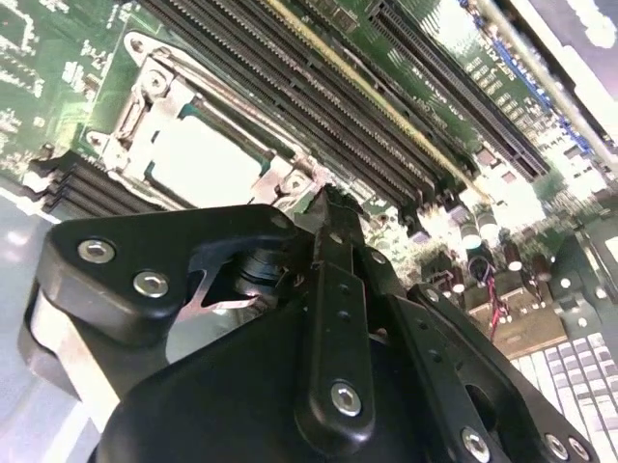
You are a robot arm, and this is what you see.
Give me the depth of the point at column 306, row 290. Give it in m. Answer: The camera is 0.095 m from the point at column 306, row 290.
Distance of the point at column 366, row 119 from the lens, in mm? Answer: Approximately 147 mm.
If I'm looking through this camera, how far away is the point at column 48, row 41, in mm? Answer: Estimated at 149 mm.
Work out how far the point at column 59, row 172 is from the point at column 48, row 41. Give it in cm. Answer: About 5.8 cm apart.
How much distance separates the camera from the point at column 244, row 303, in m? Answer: About 0.106 m from the camera.
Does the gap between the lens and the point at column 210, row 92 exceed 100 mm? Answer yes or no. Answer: yes
